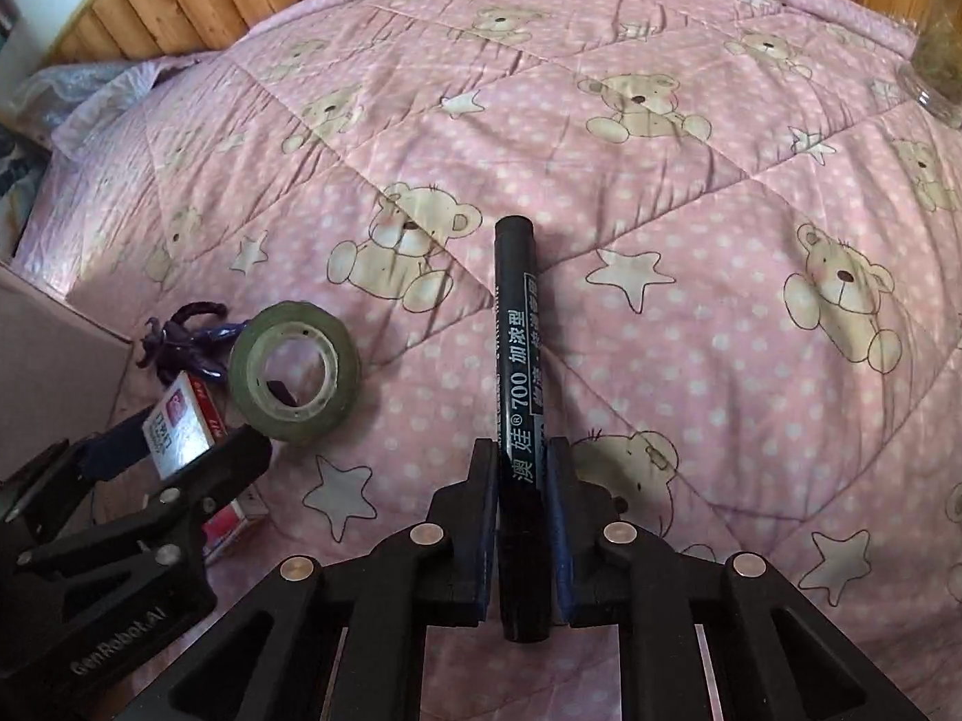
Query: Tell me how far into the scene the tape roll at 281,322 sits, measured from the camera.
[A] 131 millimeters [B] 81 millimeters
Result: A
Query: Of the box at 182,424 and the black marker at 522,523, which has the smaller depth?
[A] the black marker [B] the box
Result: A
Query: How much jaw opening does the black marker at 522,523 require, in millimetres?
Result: 12 millimeters
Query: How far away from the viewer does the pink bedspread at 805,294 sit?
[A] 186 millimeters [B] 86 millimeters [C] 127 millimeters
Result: C
